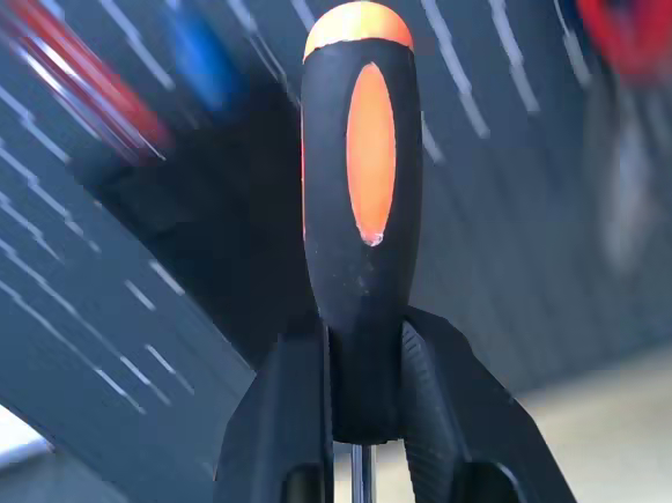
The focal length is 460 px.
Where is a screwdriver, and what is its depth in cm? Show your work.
Position in the image: (362, 174)
Edges: (304, 223), (419, 223)
Apparent size = 419 - 304 = 115 px
Real size: about 2.1 cm
Distance = focal length * real size / apparent size = 460 * 2.1 / 115 = 8.4 cm
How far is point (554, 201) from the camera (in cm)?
22.6
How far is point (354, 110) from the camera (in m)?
0.079
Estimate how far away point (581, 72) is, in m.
0.191
